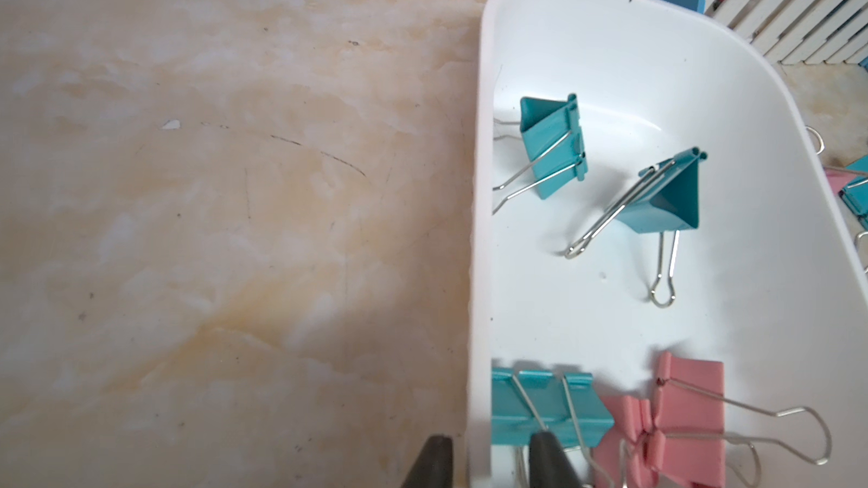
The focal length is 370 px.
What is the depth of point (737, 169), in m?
0.202
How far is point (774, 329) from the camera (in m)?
0.174
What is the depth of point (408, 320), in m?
0.161
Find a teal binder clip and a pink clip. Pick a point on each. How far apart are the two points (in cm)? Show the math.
Teal binder clip: pixel (552, 134), depth ≈ 16.6 cm
Pink clip: pixel (689, 459), depth ≈ 14.6 cm
Offset in the image plane ≈ 13.8 cm
Depth offset = 16.6 - 14.6 = 2.0 cm
Distance = √(offset in the image plane² + depth offset²) = √(13.8² + 2.0²) = 13.9 cm
